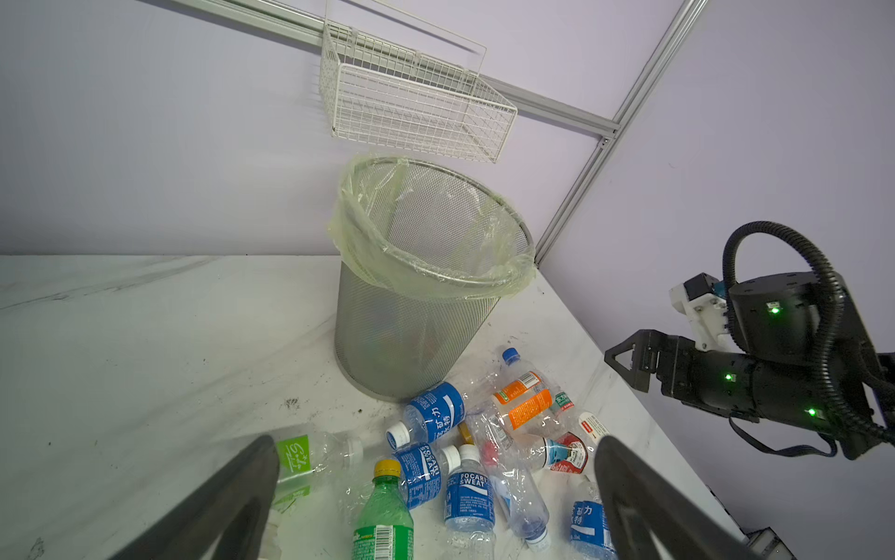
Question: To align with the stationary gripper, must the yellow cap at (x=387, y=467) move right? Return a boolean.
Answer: true

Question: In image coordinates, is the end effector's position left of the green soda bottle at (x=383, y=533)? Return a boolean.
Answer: false

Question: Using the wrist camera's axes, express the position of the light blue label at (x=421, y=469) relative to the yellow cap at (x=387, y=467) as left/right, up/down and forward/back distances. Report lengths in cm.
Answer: 3.6 centimetres to the right; 2.3 centimetres down; 3.7 centimetres forward

